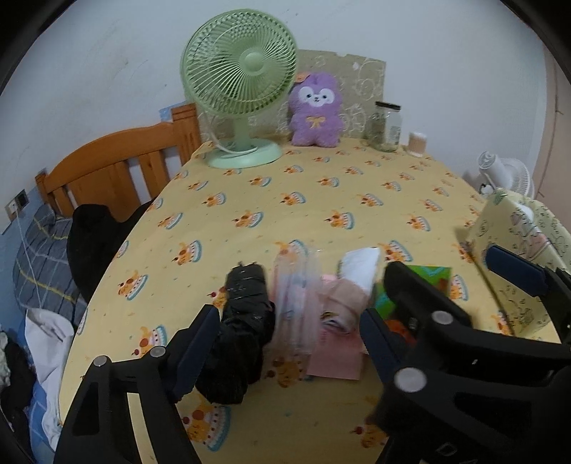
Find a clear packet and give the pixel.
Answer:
(294, 300)

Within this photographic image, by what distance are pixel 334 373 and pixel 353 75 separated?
68.8 cm

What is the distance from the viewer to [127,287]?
0.190m

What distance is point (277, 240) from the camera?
0.244 metres

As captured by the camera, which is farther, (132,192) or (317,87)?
(132,192)

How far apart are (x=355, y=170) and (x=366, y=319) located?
0.368m

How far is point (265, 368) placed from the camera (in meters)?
0.140

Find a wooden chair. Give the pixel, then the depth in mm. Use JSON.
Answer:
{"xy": [118, 171], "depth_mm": 567}

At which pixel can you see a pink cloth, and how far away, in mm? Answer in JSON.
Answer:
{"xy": [343, 303], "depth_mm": 147}

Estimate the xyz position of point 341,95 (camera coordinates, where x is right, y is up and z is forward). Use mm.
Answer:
(154, 444, 508)

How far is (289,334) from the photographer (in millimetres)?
141

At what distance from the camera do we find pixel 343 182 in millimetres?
354

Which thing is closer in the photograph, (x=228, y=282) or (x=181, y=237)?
(x=228, y=282)

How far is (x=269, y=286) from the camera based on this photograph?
19.6 centimetres

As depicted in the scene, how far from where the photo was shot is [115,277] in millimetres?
198

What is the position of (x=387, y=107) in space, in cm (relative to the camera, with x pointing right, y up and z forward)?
(25.6, 36.4, 43.7)

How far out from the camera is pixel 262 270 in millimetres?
165

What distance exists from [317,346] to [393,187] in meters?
0.318

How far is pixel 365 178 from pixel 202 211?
282 mm

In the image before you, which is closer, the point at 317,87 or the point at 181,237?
the point at 181,237
